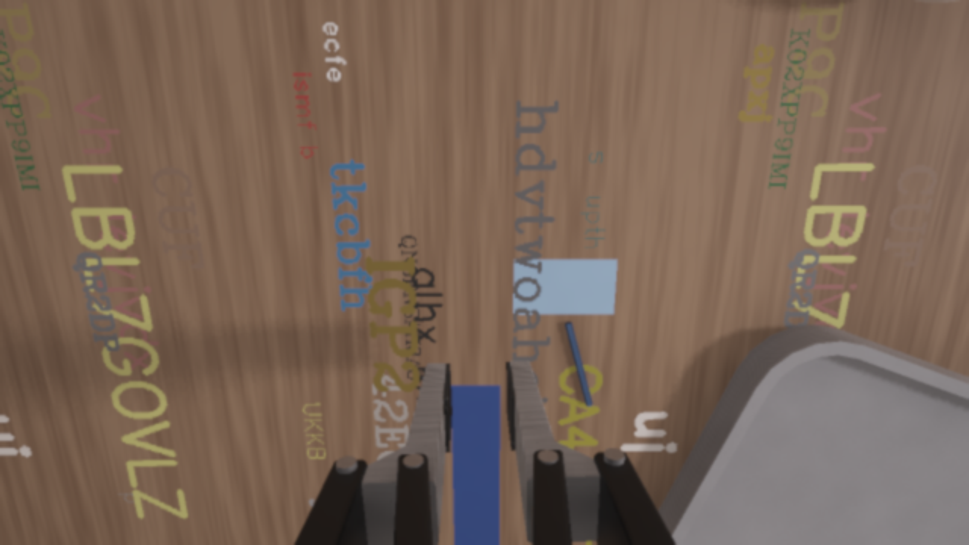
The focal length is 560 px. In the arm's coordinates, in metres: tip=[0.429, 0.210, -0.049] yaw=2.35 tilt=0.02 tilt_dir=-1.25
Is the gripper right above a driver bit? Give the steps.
Driver bit: pixel (579, 364)
Going straight down, the gripper lands at: (479, 336)
Gap right in the picture ≈ 0.039 m
Gap up in the picture ≈ -0.012 m
Picture right, in the arm's axes = (cos(yaw), sin(yaw)) = (cos(2.35), sin(2.35)) = (-0.703, 0.711)
Picture up, in the arm's axes = (-sin(yaw), cos(yaw)) = (-0.711, -0.703)
Move = gap right × picture right + gap up × picture up = 0.039 × (-0.703, 0.711) + (-0.012) × (-0.711, -0.703) = (-0.019, 0.036) m
Goal = tip + move = (0.429, 0.210) + (-0.019, 0.036) = (0.410, 0.246) m
Length of the move = √((-0.019)² + 0.036²) = 0.041 m
Lined up (within 0.02 m)? 0.041 ≥ 0.02, so no
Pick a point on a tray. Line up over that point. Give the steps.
Tray: pixel (828, 450)
Going straight down, the gripper lands at: (479, 336)
Gap right in the picture ≈ 0.145 m
Gap up in the picture ≈ -0.054 m
Picture right, in the arm's axes = (cos(yaw), sin(yaw)) = (cos(2.35), sin(2.35)) = (-0.703, 0.711)
Picture up, in the arm's axes = (-sin(yaw), cos(yaw)) = (-0.711, -0.703)
Move = gap right × picture right + gap up × picture up = 0.145 × (-0.703, 0.711) + (-0.054) × (-0.711, -0.703) = (-0.064, 0.141) m
Goal = tip + move = (0.429, 0.210) + (-0.064, 0.141) = (0.365, 0.351) m
Length of the move = √((-0.064)² + 0.141²) = 0.155 m
Already lined up (within 0.02 m)? 0.155 ≥ 0.02, so no
